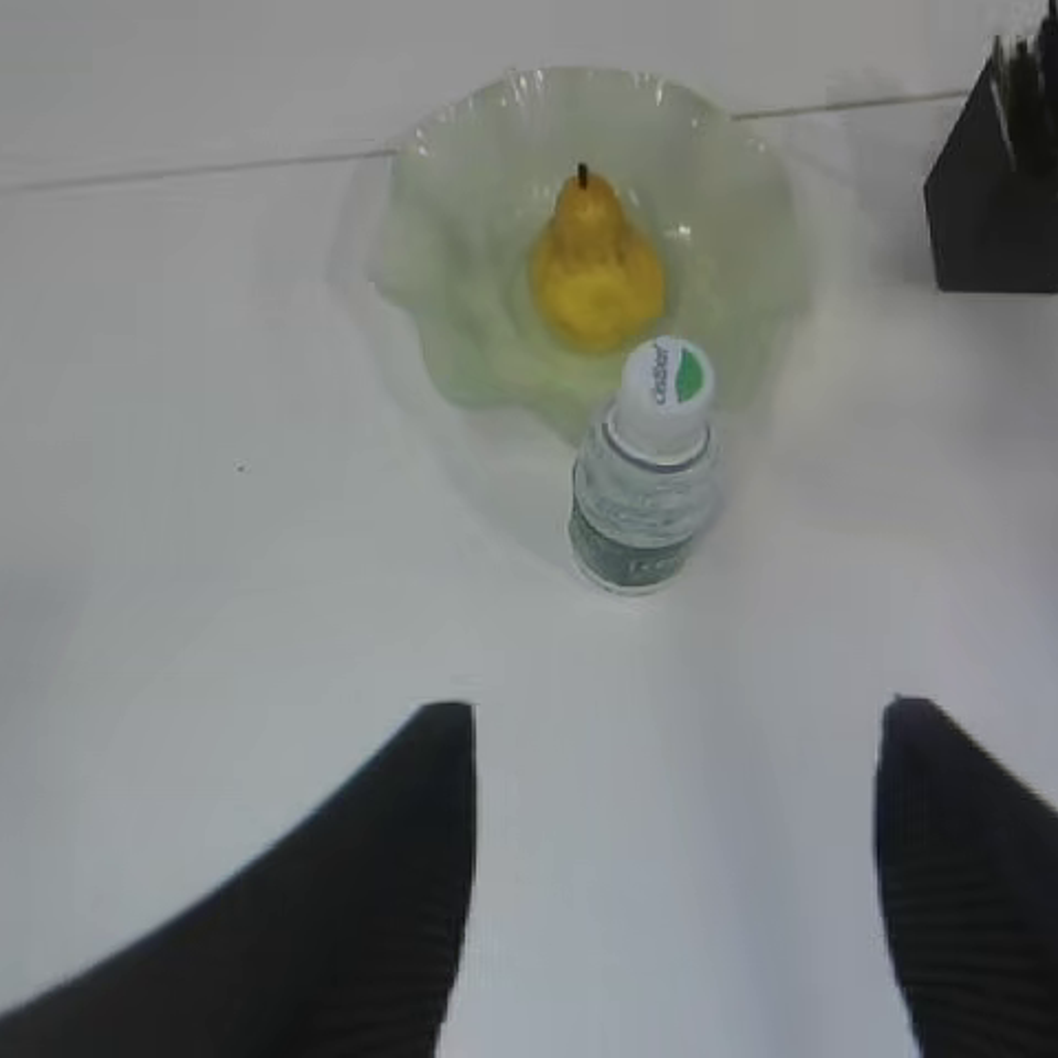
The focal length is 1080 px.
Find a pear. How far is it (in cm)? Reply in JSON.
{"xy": [596, 270], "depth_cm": 52.7}
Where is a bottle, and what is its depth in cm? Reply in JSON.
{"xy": [644, 468], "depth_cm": 41.0}
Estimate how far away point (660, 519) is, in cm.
43.3
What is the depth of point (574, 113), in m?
0.60
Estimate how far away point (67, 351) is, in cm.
55.3
